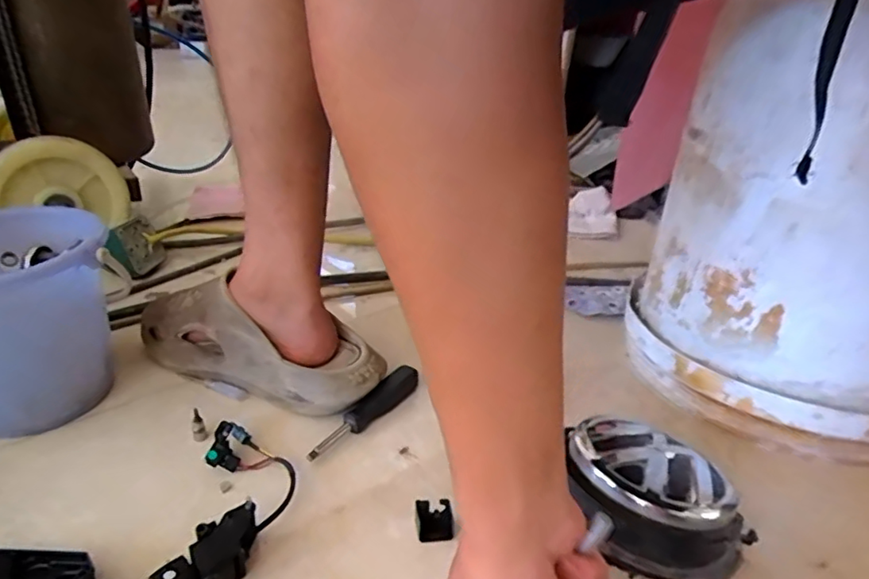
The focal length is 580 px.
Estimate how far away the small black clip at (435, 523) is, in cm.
42.8
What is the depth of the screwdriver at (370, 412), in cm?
53.7
